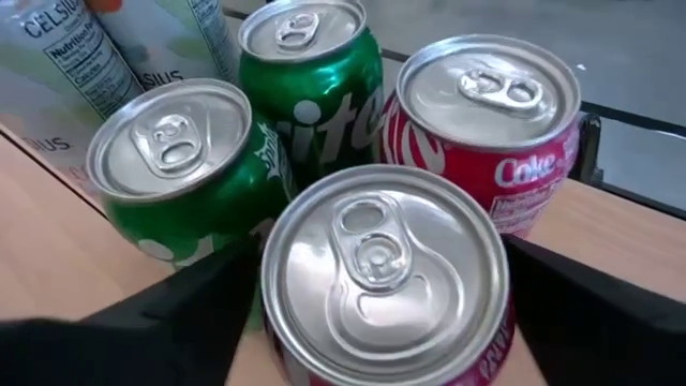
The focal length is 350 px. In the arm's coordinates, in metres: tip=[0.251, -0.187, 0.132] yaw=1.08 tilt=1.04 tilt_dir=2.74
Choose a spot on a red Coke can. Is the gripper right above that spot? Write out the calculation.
Red Coke can: pixel (493, 118)
Where the gripper would land: (377, 254)
Error right in the picture ~ 0.037 m
Error up in the picture ~ 0.027 m
Picture right, in the arm's axes = (cos(yaw), sin(yaw)) = (cos(1.08), sin(1.08)) = (0.471, 0.882)
Picture up, in the arm's axes = (-sin(yaw), cos(yaw)) = (-0.882, 0.471)
Move = error right * picture right + error up * picture up = 0.037 * (0.471, 0.882) + 0.027 * (-0.882, 0.471) = (-0.006, 0.045) m
Target = tip + move = (0.251, -0.187) + (-0.006, 0.045) = (0.245, -0.142) m
Distance to move = sqrt((-0.006)**2 + 0.045**2) = 0.045 m
Lined up (within 0.02 m)? 0.045 >= 0.02, so no
